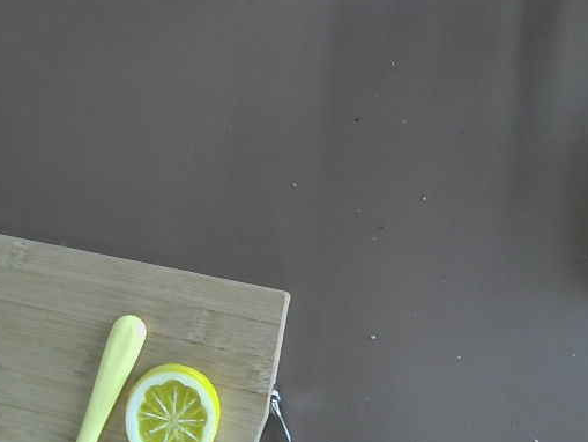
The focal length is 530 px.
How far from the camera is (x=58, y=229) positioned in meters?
0.38

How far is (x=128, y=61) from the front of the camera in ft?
1.24

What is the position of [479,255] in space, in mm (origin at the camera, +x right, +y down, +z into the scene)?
(119, 22, 341)

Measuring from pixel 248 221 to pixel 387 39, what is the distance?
0.501 ft

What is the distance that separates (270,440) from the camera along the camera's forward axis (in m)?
0.34

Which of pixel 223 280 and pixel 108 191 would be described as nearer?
pixel 223 280

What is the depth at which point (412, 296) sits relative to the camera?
0.34 metres

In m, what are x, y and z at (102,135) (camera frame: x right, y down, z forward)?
(-0.135, -0.060, 0.377)

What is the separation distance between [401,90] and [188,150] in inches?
5.87

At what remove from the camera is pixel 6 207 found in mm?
383

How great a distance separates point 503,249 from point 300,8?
0.686 ft

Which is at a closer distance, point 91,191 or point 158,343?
point 158,343

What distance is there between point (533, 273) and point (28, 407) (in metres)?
0.34

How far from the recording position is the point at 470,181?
0.34m

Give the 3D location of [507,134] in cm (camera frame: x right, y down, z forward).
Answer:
(13.8, -5.6, 34.4)

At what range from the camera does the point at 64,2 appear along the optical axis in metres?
0.39

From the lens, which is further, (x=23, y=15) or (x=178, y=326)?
(x=23, y=15)

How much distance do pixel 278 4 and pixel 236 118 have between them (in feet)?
0.28

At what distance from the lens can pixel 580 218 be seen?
1.099ft

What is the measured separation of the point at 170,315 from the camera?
349 millimetres

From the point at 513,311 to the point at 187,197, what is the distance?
22.6 cm
